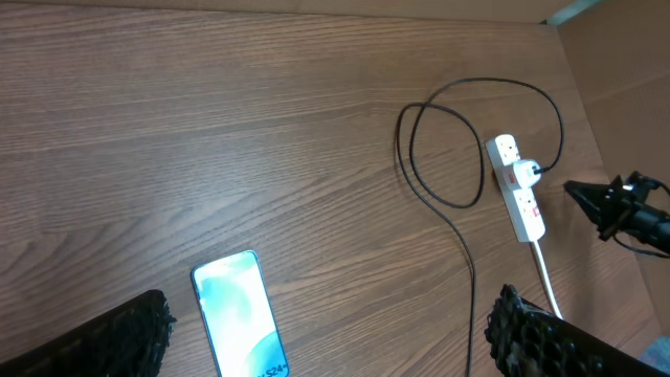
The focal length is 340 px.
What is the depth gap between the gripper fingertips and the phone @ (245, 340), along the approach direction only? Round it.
0.20 meters

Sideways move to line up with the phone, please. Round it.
0.10 meters left

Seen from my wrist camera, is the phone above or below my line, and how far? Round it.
0.26 meters down

